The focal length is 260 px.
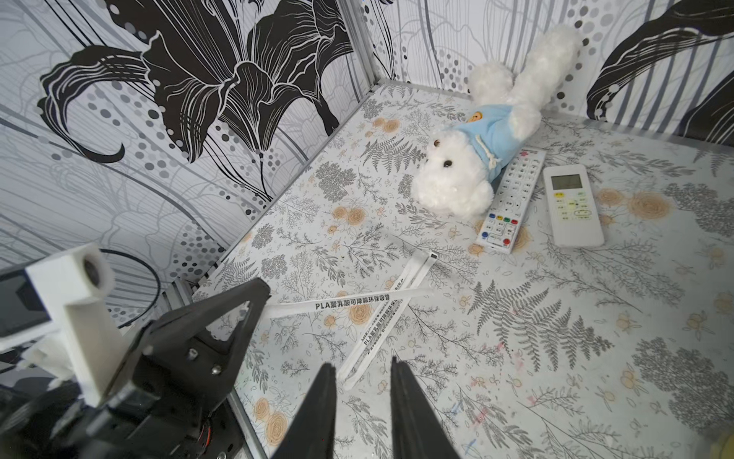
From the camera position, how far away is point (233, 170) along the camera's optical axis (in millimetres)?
615

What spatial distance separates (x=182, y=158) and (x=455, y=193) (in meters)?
0.544

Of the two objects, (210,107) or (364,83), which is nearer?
(210,107)

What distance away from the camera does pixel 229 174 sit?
0.615 m

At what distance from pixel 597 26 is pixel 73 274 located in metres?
0.630

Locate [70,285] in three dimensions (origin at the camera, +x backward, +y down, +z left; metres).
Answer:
(-0.147, 0.030, 0.168)

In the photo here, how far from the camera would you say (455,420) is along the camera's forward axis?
318 mm

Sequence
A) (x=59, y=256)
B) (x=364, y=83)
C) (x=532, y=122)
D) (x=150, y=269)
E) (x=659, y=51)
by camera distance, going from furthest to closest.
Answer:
(x=364, y=83)
(x=150, y=269)
(x=659, y=51)
(x=532, y=122)
(x=59, y=256)

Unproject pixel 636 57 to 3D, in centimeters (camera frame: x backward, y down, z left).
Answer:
(-36.7, -23.0, -39.0)

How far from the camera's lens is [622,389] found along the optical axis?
28.0 centimetres

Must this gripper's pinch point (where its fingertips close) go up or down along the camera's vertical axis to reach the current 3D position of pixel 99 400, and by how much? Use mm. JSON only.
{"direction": "down", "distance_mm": 43}

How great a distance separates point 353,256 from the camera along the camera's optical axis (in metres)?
0.482

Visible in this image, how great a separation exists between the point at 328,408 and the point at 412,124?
0.596 meters

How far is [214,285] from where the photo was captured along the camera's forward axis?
1.901ft

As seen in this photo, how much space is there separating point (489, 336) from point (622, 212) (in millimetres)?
246

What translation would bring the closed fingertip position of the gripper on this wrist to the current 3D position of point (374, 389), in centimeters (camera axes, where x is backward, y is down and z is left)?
(-27.1, 16.2, -1.5)

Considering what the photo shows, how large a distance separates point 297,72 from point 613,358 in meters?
0.737

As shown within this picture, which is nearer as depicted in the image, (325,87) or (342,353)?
(342,353)

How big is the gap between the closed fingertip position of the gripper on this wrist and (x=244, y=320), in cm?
15.0

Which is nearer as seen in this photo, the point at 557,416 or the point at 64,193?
the point at 557,416

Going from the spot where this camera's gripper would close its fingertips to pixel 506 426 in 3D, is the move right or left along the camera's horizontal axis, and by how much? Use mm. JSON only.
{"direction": "right", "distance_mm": 166}

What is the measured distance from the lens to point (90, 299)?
154 millimetres

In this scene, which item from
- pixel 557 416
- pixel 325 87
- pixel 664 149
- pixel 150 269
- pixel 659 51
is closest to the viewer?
pixel 557 416

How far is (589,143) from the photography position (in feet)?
1.378

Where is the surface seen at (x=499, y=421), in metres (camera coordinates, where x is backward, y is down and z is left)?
(-0.304, 0.211, -0.161)

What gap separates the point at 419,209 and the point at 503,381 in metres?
0.273

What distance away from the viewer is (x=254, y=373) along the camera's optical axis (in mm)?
444
